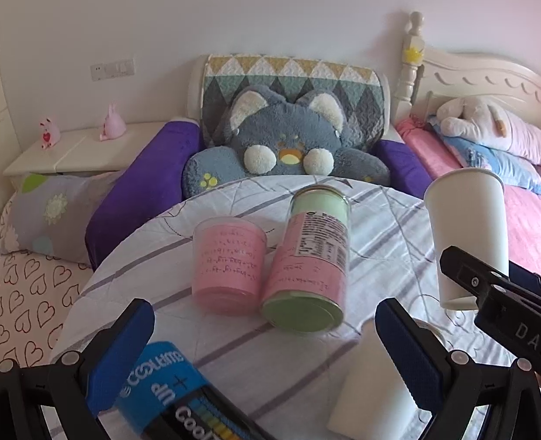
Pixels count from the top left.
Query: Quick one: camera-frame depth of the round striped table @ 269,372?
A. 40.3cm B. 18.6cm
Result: B
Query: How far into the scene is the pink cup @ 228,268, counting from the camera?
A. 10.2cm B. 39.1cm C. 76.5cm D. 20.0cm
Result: D
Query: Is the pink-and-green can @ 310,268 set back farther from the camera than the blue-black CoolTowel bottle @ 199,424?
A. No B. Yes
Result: B
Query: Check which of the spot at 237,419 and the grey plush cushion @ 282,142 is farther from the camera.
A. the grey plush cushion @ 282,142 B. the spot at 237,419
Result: A
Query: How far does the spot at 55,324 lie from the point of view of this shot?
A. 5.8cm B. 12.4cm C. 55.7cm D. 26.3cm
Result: C
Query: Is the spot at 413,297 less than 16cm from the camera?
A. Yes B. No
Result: B
